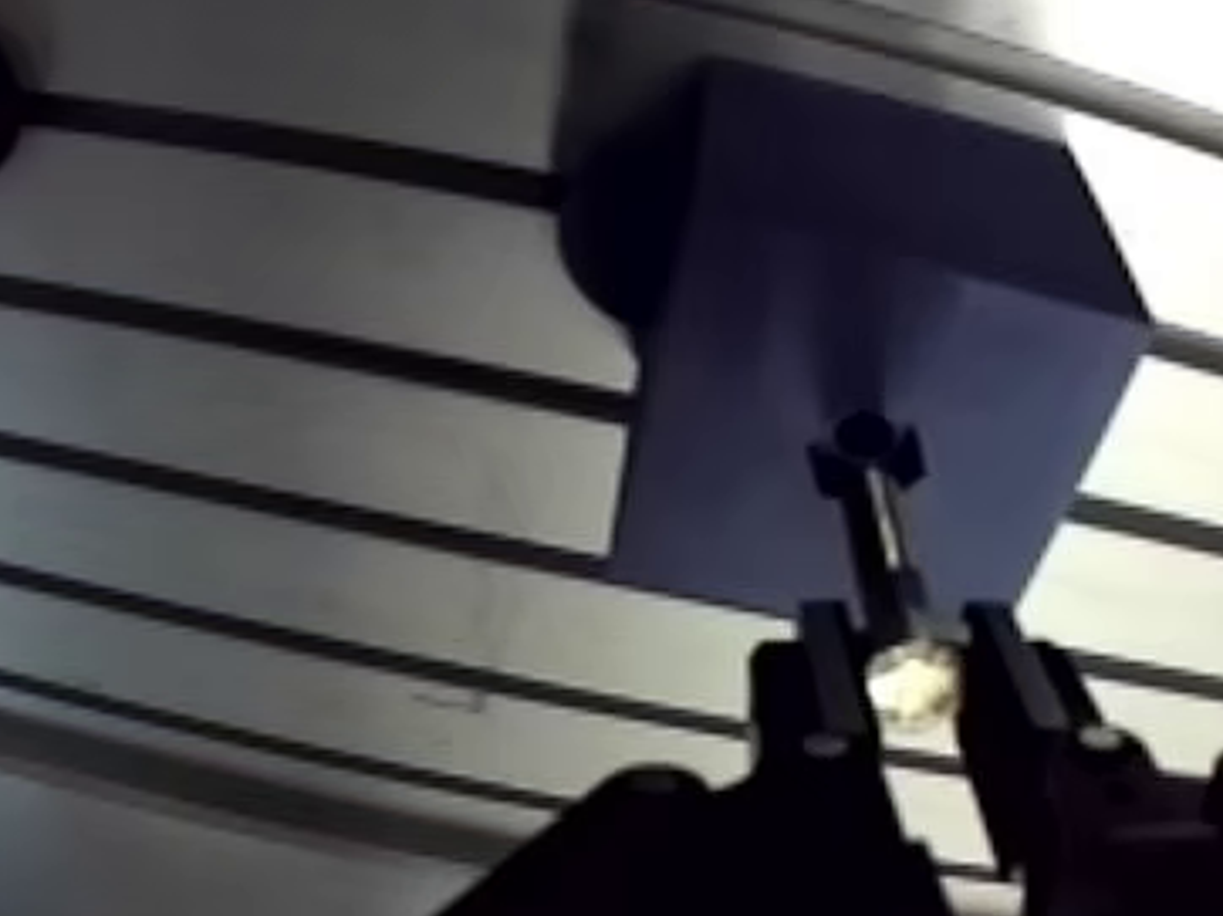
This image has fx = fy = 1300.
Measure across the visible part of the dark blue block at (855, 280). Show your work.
Actual size ~ 9.6 cm
Endpoints: (790, 609), (891, 102)
Size in pixels = sqrt((891 - 790)**2 + (609 - 102)**2) = 517 px
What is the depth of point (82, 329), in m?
0.289
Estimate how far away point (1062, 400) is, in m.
0.202
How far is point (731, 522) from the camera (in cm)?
22.2
